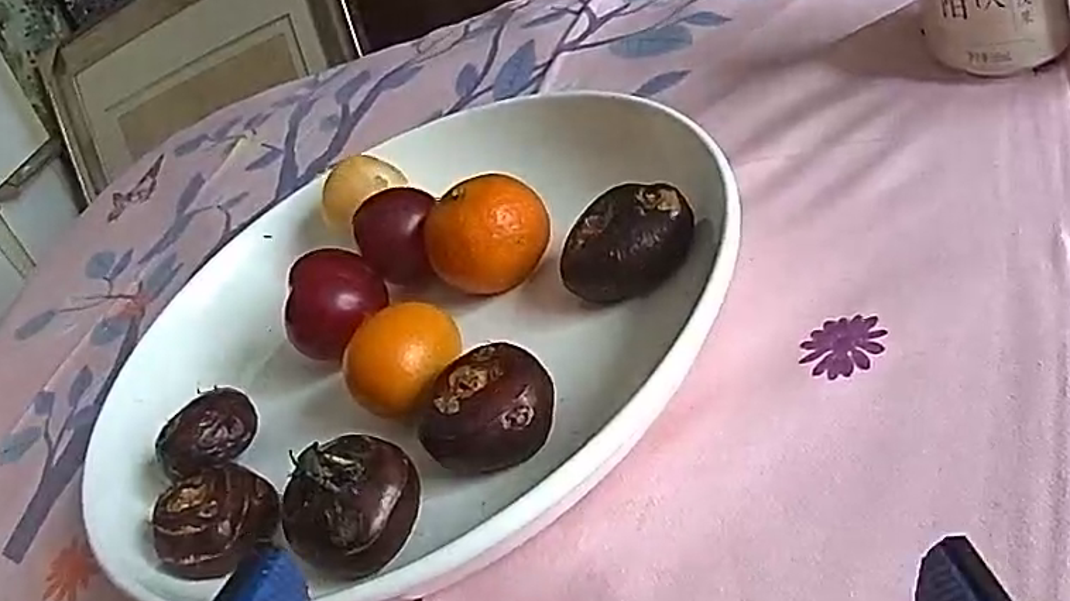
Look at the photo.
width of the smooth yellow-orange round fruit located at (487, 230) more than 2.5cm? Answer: Yes
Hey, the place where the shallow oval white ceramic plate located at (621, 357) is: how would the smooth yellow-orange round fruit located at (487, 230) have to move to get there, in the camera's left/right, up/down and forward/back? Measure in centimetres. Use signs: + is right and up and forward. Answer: 4.6, -4.2, -3.0
